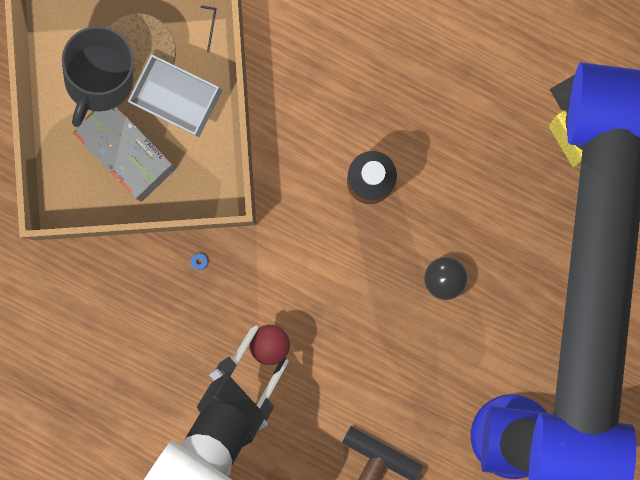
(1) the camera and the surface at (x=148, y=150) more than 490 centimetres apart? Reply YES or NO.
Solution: NO
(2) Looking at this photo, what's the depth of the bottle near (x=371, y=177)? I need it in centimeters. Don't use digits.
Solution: two hundred seventeen centimetres
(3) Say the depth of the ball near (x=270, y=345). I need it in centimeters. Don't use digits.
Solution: two hundred nineteen centimetres
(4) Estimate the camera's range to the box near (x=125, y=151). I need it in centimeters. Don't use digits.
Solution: two hundred twenty-five centimetres
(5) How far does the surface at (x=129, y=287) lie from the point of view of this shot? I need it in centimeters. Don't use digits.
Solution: two hundred thirty-two centimetres
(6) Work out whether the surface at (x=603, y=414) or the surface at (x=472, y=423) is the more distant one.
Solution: the surface at (x=472, y=423)
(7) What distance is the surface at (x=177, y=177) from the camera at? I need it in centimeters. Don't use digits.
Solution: two hundred thirty-three centimetres
